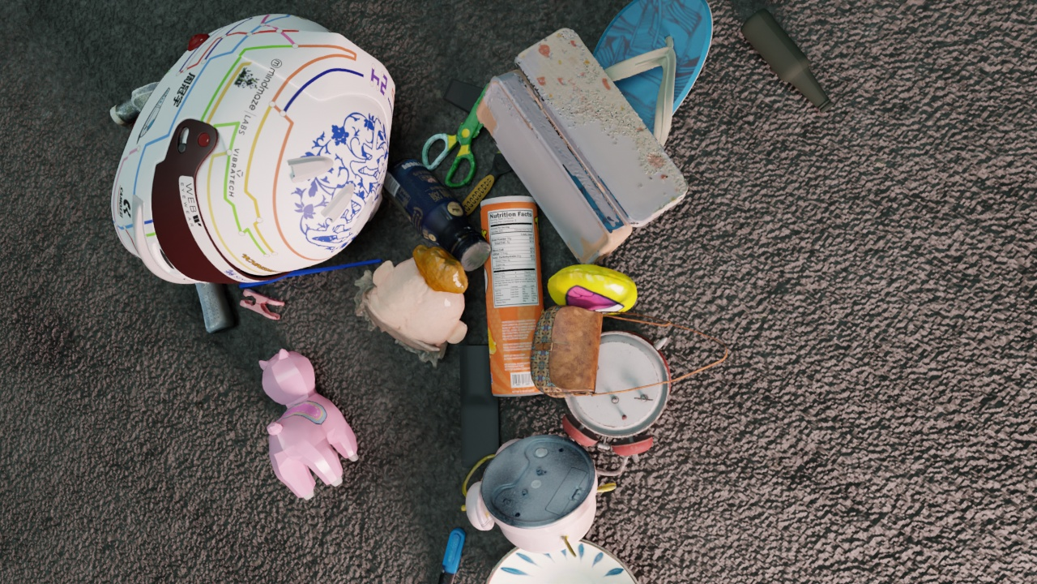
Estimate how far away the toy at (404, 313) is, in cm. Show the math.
Edges: (435, 246), (435, 367)
True span ≈ 13.1 cm
Span in the image = 367 - 246 = 121 px
Focal length ≈ 740 px
Depth = focal length * true span / span in the image = 740 * 13.1 / 121 = 80.1 cm
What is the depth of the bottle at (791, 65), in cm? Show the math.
Edges: (750, 17), (826, 108)
True span ≈ 12.2 cm
Span in the image = sqrt((826 - 750)^2 + (108 - 17)^2) = 119 px
Depth = focal length * true span / span in the image = 740 * 12.2 / 119 = 75.9 cm
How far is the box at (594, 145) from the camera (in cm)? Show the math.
Edges: (519, 53), (646, 224)
True span ≈ 22.1 cm
Span in the image = sqrt((646 - 519)^2 + (224 - 53)^2) = 213 px
Depth = focal length * true span / span in the image = 740 * 22.1 / 213 = 76.8 cm
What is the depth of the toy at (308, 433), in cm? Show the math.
Edges: (261, 360), (333, 486)
True span ≈ 16.5 cm
Span in the image = sqrt((333 - 261)^2 + (486 - 360)^2) = 145 px
Depth = focal length * true span / span in the image = 740 * 16.5 / 145 = 84.2 cm
